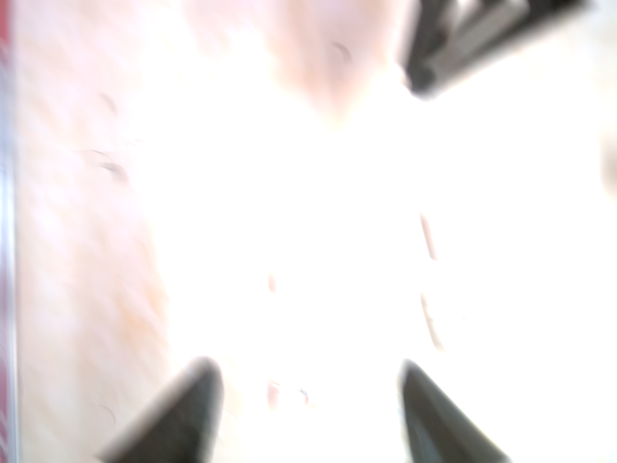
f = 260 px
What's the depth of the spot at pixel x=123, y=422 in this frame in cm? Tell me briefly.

About 30.7 cm from the camera.

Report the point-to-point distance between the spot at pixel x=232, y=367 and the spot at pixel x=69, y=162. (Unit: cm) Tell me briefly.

I'd say 30.3 cm.

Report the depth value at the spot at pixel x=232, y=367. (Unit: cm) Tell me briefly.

About 28.6 cm from the camera.

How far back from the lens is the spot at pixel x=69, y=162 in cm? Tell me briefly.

Estimated at 31.8 cm.

